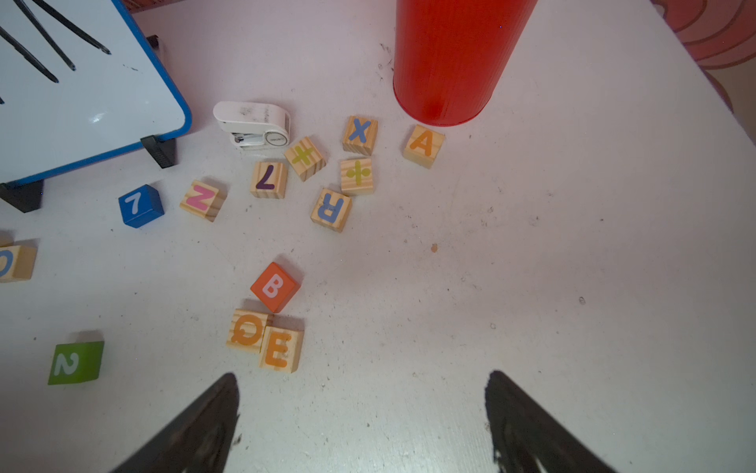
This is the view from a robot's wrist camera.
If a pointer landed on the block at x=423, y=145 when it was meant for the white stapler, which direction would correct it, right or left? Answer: left
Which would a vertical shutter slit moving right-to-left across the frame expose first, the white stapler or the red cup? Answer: the red cup
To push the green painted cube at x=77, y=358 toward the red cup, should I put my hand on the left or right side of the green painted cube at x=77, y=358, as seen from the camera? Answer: left
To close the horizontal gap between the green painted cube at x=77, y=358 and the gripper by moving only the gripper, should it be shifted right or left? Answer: left
